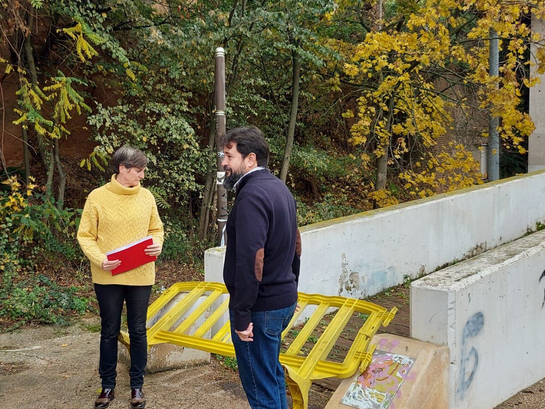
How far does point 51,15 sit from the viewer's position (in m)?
7.61

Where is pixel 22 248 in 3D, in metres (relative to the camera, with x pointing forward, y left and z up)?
(7.52, 3.42, -0.60)

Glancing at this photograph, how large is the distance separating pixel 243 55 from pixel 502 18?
15.6ft

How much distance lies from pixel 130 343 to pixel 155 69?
18.4 feet

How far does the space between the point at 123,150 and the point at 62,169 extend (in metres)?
5.31

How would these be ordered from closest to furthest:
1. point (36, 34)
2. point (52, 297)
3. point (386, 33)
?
point (52, 297)
point (36, 34)
point (386, 33)

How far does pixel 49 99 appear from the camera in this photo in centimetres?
708

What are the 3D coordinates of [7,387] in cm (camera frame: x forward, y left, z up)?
(438, 210, -144)

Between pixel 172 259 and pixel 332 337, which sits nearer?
pixel 332 337

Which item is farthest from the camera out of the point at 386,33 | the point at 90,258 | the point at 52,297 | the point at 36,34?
the point at 386,33

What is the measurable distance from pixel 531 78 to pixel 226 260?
10922 mm

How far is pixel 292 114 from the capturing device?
10.9 meters

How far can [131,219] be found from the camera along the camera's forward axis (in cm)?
387

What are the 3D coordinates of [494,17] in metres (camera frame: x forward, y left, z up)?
(10.12, -3.88, 3.30)

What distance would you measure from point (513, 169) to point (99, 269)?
47.8 feet

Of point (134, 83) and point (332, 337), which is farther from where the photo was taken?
point (134, 83)

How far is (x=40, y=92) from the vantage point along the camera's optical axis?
6.97 meters

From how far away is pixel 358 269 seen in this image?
6.92m

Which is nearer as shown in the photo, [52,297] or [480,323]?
[480,323]

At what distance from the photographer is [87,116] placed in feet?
26.1

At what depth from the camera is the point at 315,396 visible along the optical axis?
14.5ft

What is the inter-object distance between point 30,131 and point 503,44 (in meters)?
10.2

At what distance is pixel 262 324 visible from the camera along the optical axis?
2848 mm
